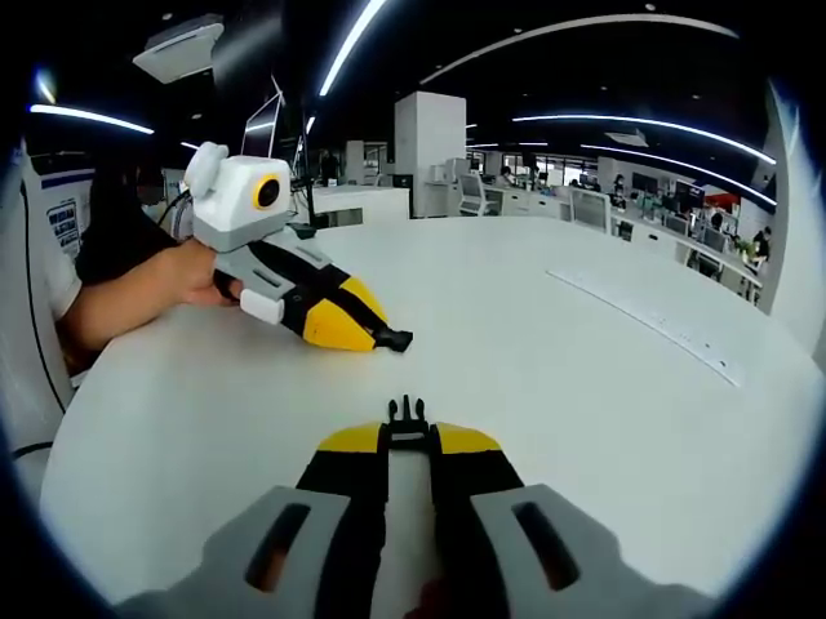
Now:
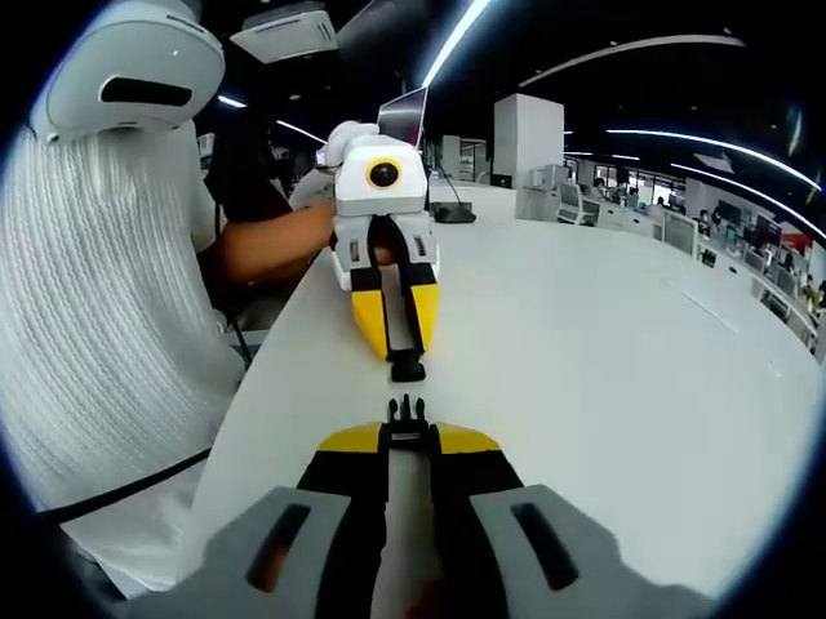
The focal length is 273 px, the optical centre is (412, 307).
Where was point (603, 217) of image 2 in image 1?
[507, 203]
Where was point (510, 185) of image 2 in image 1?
[411, 183]
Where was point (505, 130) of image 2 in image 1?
[405, 130]
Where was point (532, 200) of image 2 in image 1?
[434, 196]
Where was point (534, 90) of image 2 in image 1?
[436, 87]
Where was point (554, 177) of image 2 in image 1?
[455, 170]
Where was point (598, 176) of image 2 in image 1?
[505, 165]
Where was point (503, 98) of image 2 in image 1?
[404, 98]
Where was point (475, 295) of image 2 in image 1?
[222, 361]
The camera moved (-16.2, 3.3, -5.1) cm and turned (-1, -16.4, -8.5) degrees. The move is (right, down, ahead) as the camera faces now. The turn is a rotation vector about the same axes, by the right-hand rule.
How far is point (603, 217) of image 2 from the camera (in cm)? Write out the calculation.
In image 1: (507, 203)
Lens distortion: too large to triangulate
Estimated depth ≈ 239.8 cm
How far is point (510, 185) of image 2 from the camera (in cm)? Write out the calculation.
In image 1: (411, 183)
Lens distortion: too large to triangulate
Estimated depth ≈ 431.4 cm
